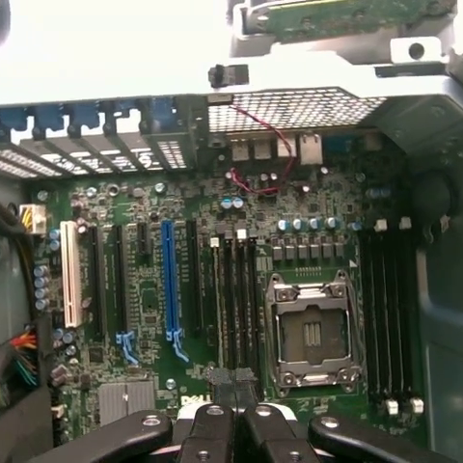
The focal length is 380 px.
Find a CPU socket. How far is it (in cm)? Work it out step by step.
Position in the image: (314, 346)
Endpoints: (309, 283), (318, 385)
Size in the image = sqrt((318 - 309)^2 + (385 - 283)^2) = 102 px
Physical size ≈ 8.5 cm
Depth = focal length * physical size / size in the image = 380 * 8.5 / 102 = 31.7 cm
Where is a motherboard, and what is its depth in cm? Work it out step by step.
Position in the image: (201, 274)
Endpoints: (50, 312), (414, 287)
Size in the image = sqrt((414 - 50)^2 + (312 - 287)^2) = 365 px
Physical size ≈ 31.0 cm
Depth = focal length * physical size / size in the image = 380 * 31.0 / 365 = 32.3 cm
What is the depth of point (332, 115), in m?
0.264
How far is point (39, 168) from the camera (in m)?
0.287
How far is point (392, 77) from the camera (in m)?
0.193
